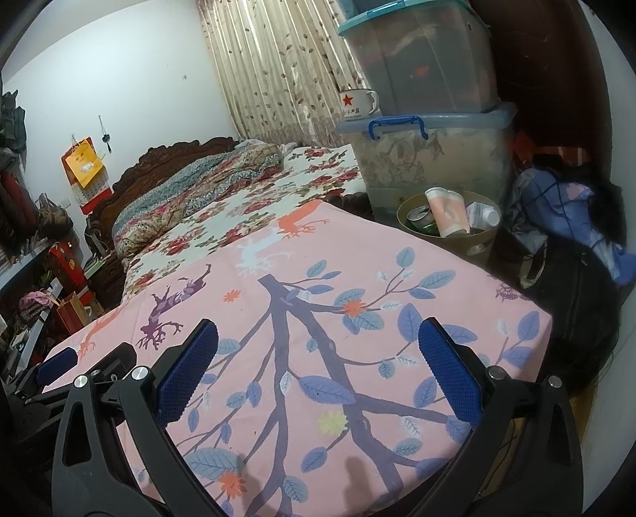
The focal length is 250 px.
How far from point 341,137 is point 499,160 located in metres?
1.249

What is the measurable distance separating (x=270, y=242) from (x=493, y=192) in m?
0.534

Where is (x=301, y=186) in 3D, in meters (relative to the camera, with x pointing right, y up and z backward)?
(-0.073, 0.316, -1.084)

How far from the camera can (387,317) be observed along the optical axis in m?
0.257

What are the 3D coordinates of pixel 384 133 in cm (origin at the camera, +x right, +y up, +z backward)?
(16.4, 30.0, -53.1)

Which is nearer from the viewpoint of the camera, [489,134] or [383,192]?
[489,134]

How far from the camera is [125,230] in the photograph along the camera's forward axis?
131.7cm

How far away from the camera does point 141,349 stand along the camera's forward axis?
0.312m

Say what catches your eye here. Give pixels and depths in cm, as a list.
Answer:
- pink bedsheet (318, 317): 28.8 cm
- bin (457, 246): 36.0 cm

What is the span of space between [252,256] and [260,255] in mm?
21

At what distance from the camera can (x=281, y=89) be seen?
1.518 m

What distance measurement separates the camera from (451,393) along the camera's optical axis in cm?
7.5

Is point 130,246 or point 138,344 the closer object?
point 138,344

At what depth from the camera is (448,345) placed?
8.6cm

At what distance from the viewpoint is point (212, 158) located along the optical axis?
6.779 ft

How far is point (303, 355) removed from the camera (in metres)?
0.245

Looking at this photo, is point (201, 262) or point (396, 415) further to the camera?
point (201, 262)

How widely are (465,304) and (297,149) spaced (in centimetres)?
173.4
